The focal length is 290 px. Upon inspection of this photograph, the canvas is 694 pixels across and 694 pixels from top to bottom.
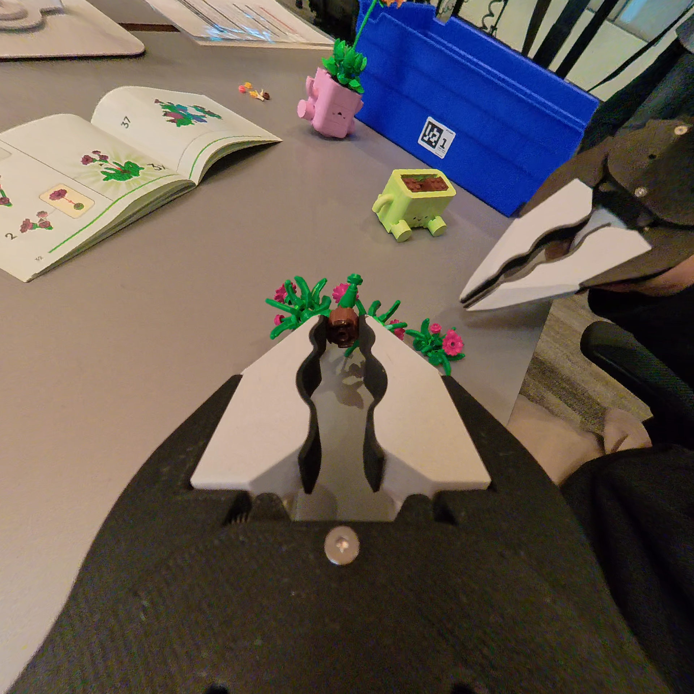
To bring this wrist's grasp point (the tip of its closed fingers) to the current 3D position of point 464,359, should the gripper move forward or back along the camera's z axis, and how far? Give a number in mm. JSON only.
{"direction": "forward", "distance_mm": 76}

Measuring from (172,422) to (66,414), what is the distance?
1.81 inches

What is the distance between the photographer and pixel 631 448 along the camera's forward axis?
0.848 ft

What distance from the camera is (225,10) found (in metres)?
0.471

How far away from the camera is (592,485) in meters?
0.213

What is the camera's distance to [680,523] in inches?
6.31

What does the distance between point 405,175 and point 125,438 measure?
285 mm

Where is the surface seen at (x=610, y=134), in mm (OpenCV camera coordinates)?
(1312, -1058, 1449)

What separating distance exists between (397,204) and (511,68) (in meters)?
0.369

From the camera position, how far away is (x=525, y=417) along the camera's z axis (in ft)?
0.889

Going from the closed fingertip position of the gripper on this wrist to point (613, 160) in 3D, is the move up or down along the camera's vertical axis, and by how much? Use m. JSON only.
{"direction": "up", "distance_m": 0.100}

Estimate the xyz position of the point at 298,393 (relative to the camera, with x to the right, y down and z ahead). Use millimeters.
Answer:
(-15, 14, 87)

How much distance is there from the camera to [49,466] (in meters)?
0.128

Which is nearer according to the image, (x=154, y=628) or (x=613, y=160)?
(x=154, y=628)

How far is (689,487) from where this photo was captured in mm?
186

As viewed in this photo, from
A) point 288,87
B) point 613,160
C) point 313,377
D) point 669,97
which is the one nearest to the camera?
point 313,377

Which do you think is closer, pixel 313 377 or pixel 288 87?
pixel 313 377

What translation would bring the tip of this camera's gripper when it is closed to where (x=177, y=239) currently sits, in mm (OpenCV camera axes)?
(-123, -63, 58)

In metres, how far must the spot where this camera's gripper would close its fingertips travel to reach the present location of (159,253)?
0.147

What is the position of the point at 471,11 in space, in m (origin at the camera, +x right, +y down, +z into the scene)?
(1.598, -4.298, 3.725)

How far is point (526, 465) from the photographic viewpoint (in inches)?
2.67

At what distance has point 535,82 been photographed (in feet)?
1.361

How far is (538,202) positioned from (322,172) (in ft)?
0.692

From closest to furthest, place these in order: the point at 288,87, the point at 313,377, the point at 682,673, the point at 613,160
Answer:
the point at 313,377
the point at 682,673
the point at 613,160
the point at 288,87

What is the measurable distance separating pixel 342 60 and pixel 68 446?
39.5 cm

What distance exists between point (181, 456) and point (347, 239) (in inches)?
9.27
